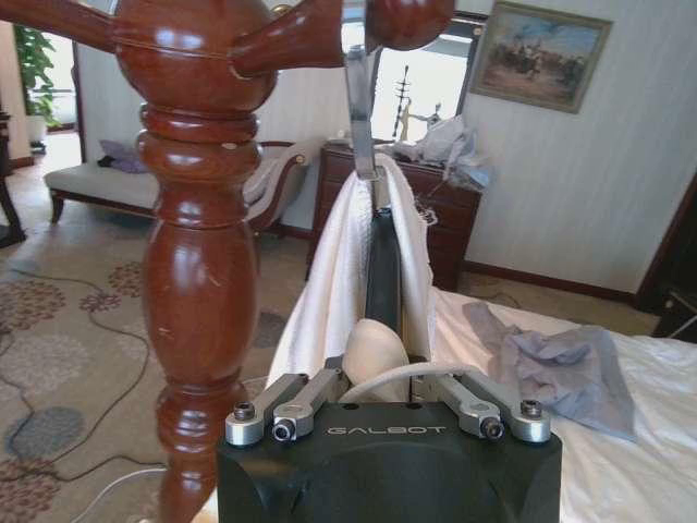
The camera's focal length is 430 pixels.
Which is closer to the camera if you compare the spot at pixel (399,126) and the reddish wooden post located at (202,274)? the reddish wooden post located at (202,274)
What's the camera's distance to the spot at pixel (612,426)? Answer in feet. 3.7 ft
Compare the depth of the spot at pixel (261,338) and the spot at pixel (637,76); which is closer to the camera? the spot at pixel (261,338)
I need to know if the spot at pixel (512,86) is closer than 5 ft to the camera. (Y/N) N
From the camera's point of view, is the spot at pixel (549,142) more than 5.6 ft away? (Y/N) Y
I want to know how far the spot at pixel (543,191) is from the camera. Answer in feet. 10.6 ft
